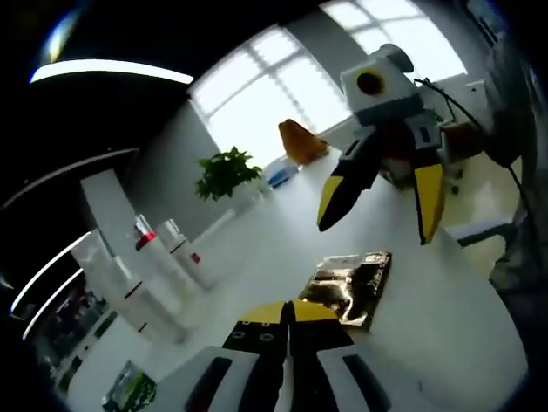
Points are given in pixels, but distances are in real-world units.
measured distance the point at 148,218 to the point at 290,240 ... 384.3 cm.
measured distance the point at 179,183 to the point at 194,286 ... 284.5 cm.
measured distance the point at 175,141 to the point at 250,191 ... 237.0 cm.
the point at 194,286 camera depth ... 28.1 cm.
the point at 175,141 depth ... 251.9 cm.
deeper of the point at 316,211 and the point at 179,183 ... The point at 179,183.
the point at 290,240 distance from viewpoint ... 25.1 cm.
